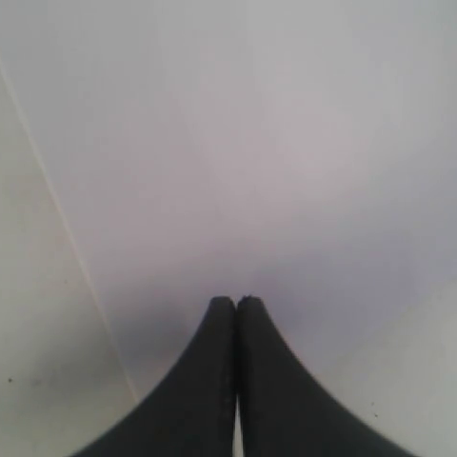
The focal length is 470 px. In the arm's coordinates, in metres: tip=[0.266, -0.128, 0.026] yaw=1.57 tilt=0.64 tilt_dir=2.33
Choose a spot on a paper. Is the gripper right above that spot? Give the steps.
Paper: pixel (307, 143)
Going straight down, the gripper lands at: (213, 324)
Gap right in the image: about 0.034 m
Gap up in the image: about 0.055 m
Image right, in the arm's axes = (cos(yaw), sin(yaw)) = (cos(1.57), sin(1.57)) = (0.001, 1.000)
Image up, in the arm's axes = (-sin(yaw), cos(yaw)) = (-1.000, 0.001)
Move = gap right * image right + gap up * image up = 0.034 * (0.001, 1.000) + 0.055 * (-1.000, 0.001) = (-0.055, 0.034) m
Goal = tip + move = (0.266, -0.128) + (-0.055, 0.034) = (0.211, -0.094) m
Distance to move = sqrt((-0.055)^2 + 0.034^2) = 0.065 m
Lined up (within 0.02 m)? 0.065 >= 0.02, so no
